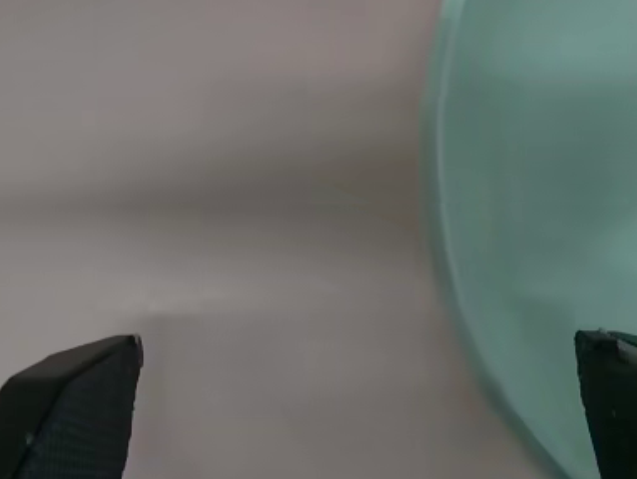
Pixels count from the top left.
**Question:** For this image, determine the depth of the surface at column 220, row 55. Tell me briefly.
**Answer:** The depth is 5.3 in.

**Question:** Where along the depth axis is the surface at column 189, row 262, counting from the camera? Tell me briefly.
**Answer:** Maybe 4.9 in.

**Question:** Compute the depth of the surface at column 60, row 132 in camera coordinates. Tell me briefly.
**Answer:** Looks like 5.0 in.

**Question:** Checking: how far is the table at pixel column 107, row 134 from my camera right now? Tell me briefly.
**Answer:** Close to 5.0 in.

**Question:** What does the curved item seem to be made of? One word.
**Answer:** Plastic

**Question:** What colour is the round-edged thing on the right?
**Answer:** It is a pale bluish green.

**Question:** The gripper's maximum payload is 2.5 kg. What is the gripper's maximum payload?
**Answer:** 2.5 kg

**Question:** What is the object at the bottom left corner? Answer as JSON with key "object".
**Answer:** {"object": "gripper finger"}

